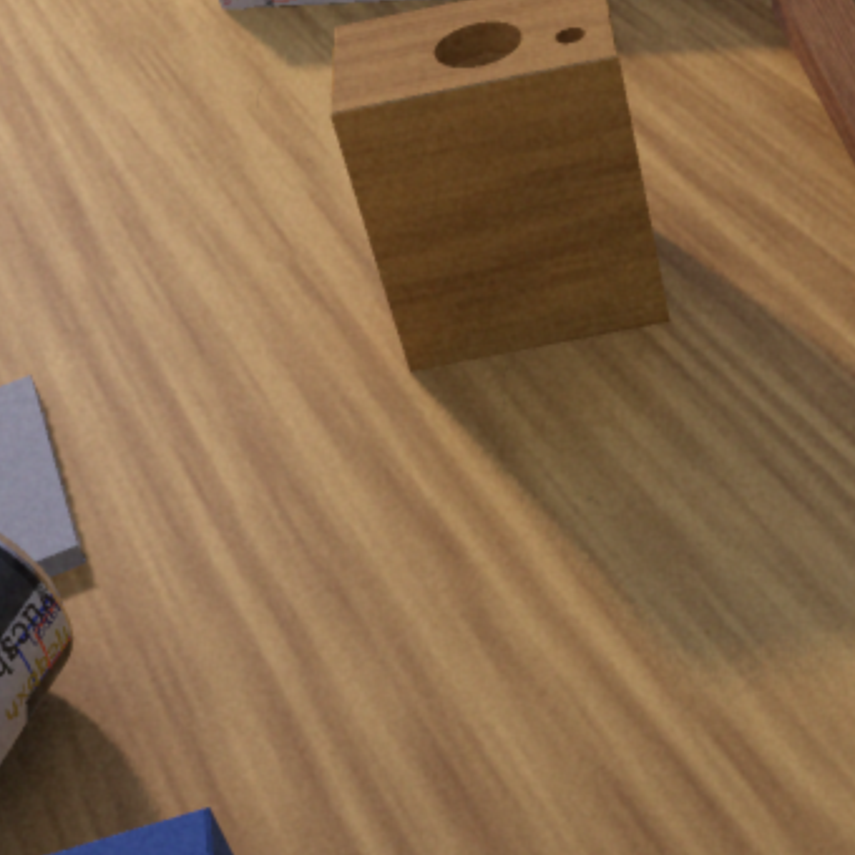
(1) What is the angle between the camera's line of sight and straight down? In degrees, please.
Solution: 51
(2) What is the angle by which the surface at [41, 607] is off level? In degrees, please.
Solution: 79
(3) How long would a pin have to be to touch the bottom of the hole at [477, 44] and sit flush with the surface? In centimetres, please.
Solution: 0.9
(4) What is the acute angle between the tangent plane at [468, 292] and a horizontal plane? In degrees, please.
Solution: 90
